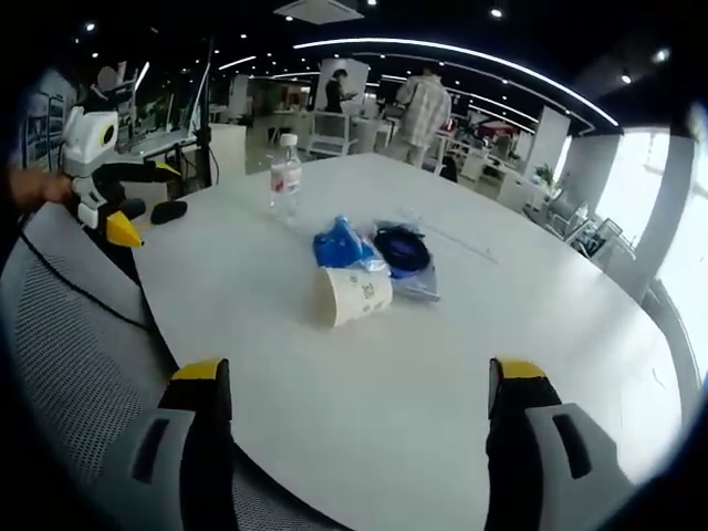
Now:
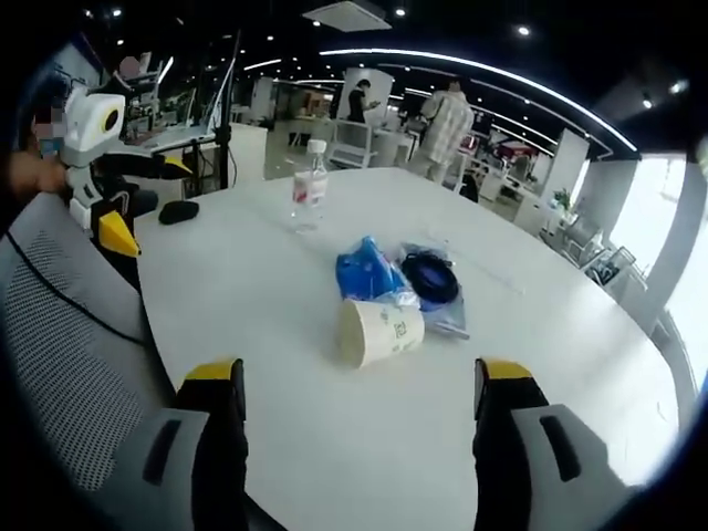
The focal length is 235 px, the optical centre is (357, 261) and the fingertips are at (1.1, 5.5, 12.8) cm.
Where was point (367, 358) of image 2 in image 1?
[340, 318]
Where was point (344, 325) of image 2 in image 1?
[318, 290]
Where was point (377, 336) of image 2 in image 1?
[347, 297]
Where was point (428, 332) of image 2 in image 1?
[398, 294]
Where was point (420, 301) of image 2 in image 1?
[391, 269]
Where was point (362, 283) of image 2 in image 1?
[336, 256]
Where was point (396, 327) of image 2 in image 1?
[364, 288]
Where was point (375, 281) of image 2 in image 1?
[348, 254]
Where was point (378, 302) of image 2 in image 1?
[349, 269]
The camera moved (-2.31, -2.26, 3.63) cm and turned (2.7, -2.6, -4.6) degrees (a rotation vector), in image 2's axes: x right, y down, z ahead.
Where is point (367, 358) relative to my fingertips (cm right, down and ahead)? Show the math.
Same point in image 1: (340, 318)
Lens distortion: too large to triangulate
Estimated depth ≈ 21.6 cm
Right of the camera ≈ 1.0 cm
Down from the camera ≈ 9.6 cm
From the fingertips = (right, down, depth) − fingertips = (1.0, 9.6, 21.6) − (1.1, 5.5, 12.8) = (-0.1, 4.1, 8.8) cm
Would closing now pinch that exact spot? no
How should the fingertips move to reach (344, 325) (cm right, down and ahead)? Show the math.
Same point in image 1: (318, 290)
Lens distortion: small
Corrected for the turn = (318, 290) rotated by (-2.7, 2.6, 4.6) degrees = (326, 298)
Parallax in y = 298 − 325 = -27 px
Pixels from centre = 298 − 261 = 37 px
Depth = (focal length × move down − pixels from centre × move ahead) / parallax = (235 × (-2.26) − 37 × 3.63) / (-27) = (-531.1 − 134.31) / (-27) = -665.41 / (-27) = 24.6 cm
Right of the camera ≈ -1.4 cm
Down from the camera ≈ 7.0 cm
From the fingertips = (right, down, depth) − fingertips = (-1.4, 7.0, 24.6) − (1.1, 5.5, 12.8) = (-2.5, 1.5, 11.8) cm
Would closing now pinch that exact spot? no
